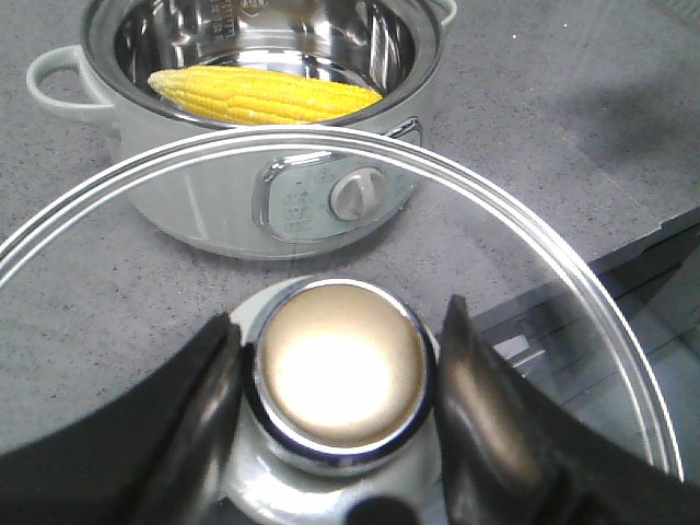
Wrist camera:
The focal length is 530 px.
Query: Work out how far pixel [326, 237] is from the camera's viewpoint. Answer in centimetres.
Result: Pixel [326, 237] sits about 35.9 centimetres away.
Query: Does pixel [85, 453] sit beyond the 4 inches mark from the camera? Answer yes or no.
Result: no
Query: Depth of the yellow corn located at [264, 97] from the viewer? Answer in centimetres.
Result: 38.1 centimetres or so.
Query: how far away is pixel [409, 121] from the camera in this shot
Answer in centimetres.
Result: Roughly 33.5 centimetres.
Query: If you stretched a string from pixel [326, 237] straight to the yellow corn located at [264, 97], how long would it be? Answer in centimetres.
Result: About 11.1 centimetres apart.
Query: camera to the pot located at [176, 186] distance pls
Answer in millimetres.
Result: The depth is 334 millimetres.
